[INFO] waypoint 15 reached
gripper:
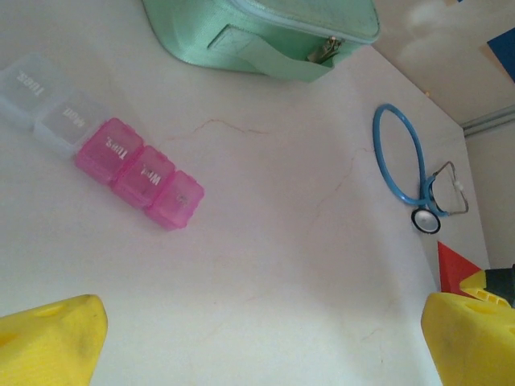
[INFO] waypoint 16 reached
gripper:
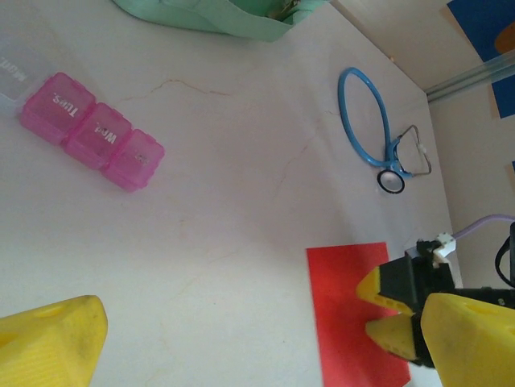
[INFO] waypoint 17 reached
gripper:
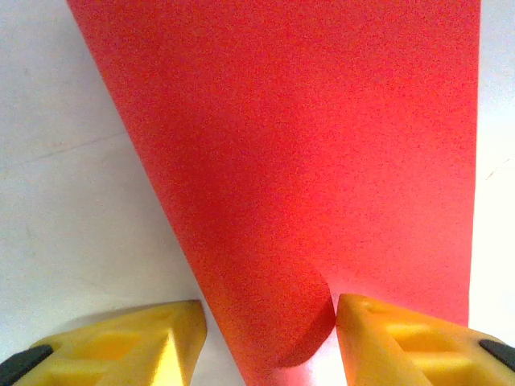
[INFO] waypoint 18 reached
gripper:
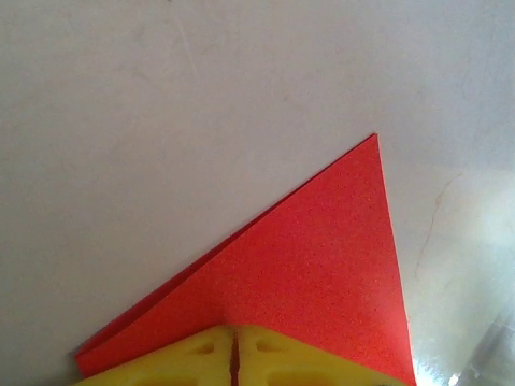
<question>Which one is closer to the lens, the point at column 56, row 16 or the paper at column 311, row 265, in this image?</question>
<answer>The point at column 56, row 16.</answer>
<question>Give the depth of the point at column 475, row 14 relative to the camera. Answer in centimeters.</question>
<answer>~16.2 centimeters.</answer>
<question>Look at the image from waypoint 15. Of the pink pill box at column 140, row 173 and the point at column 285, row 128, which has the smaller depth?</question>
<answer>The pink pill box at column 140, row 173.</answer>
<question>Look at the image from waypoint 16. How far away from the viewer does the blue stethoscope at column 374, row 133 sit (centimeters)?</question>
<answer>~55.0 centimeters.</answer>
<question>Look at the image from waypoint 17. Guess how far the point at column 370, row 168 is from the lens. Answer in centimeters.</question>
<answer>~8.8 centimeters.</answer>
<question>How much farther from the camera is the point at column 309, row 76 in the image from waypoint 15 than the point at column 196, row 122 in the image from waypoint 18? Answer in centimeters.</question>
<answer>27.6 centimeters.</answer>
